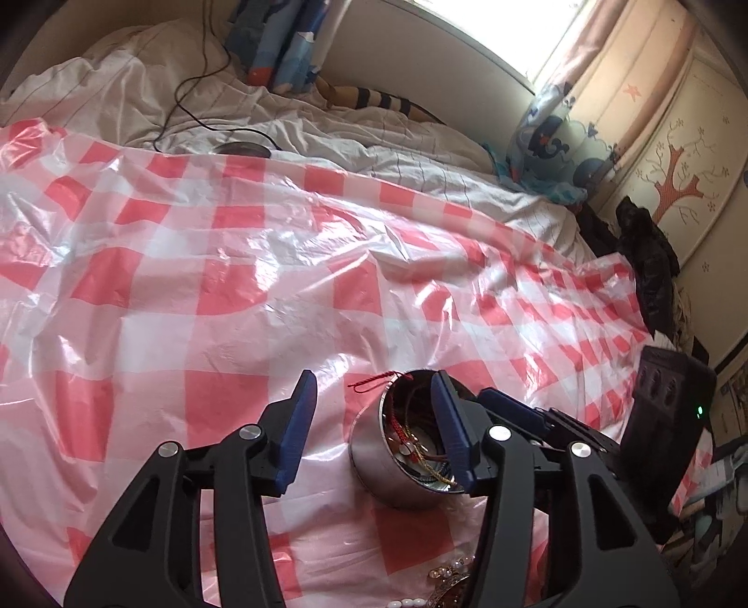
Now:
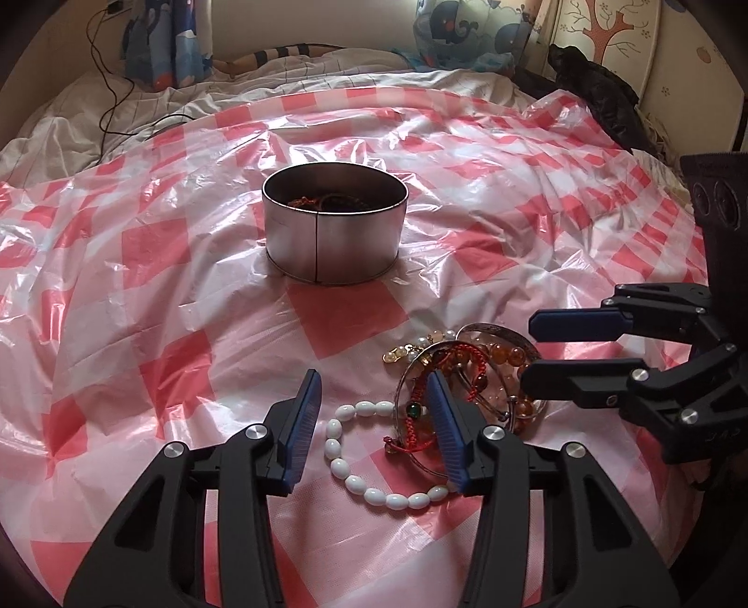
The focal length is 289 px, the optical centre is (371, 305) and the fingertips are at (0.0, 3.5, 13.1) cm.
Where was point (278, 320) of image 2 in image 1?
[364, 546]
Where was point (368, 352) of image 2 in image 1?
[420, 571]
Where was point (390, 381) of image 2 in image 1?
[427, 587]
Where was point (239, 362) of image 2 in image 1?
[328, 574]
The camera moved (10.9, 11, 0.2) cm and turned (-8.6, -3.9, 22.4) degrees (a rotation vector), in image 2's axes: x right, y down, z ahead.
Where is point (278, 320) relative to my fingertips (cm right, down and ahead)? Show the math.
Same point in image 1: (364, 546)
Lens distortion: too large to triangulate
Depth ≈ 15.4 cm
Right of the camera ≈ -5.2 cm
Down from the camera ≈ 0.9 cm
Offset = (right, down, depth) - fingertips = (-5.2, 0.9, 15.4) - (0.0, 3.5, 13.1) = (-5.2, -2.6, 2.3) cm
Is that point where the fingertips would close? no
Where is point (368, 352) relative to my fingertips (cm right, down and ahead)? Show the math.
Same point in image 1: (420, 571)
Lens distortion: too large to triangulate
Depth ≈ 15.2 cm
Right of the camera = (x - centre x) * depth / focal length = (368 - 371) * 15.2 / 289 = -0.2 cm
Down from the camera = (y - centre y) * depth / focal length = (352 - 305) * 15.2 / 289 = 2.5 cm
Offset = (right, down, depth) - fingertips = (-0.2, 2.5, 15.2) - (0.0, 3.5, 13.1) = (-0.2, -1.0, 2.1) cm
Is that point where the fingertips would close? no
